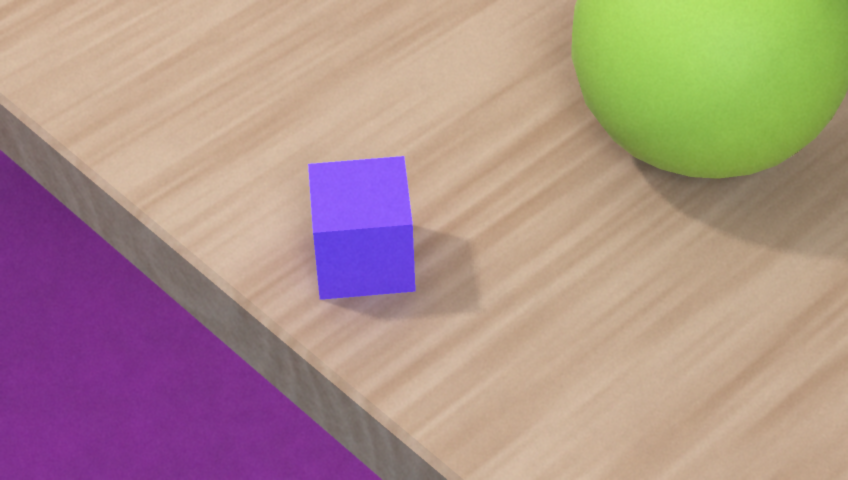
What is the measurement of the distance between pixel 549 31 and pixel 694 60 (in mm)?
106

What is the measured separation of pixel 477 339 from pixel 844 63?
0.413 feet

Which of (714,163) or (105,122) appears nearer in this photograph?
(714,163)

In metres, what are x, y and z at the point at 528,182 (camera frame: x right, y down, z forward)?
(0.031, -0.017, 0.542)

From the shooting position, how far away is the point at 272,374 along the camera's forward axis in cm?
52.3

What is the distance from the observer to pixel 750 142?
0.50 metres

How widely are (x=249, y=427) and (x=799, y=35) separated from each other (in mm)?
1106

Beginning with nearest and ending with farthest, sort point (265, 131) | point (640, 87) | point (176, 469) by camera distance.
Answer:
point (640, 87)
point (265, 131)
point (176, 469)

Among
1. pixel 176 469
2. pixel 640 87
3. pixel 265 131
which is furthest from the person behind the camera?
pixel 176 469

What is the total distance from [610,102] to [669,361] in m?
0.07

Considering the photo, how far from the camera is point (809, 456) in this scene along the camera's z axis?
1.545 feet

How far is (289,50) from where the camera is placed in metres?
0.59

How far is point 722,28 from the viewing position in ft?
1.60

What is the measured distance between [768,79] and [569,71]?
0.10 meters

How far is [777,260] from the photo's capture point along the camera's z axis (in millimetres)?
518

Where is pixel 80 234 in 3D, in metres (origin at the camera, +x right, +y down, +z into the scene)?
(-0.318, -0.005, 1.710)

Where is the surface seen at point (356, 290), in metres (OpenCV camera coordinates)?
(-0.019, 0.014, 0.511)

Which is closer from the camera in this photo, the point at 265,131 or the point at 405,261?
the point at 405,261

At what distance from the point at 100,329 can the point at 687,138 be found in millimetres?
1186

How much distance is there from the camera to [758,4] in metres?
0.49

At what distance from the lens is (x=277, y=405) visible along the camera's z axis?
156.4 cm

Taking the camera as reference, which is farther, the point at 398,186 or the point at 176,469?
the point at 176,469

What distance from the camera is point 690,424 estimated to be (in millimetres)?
479
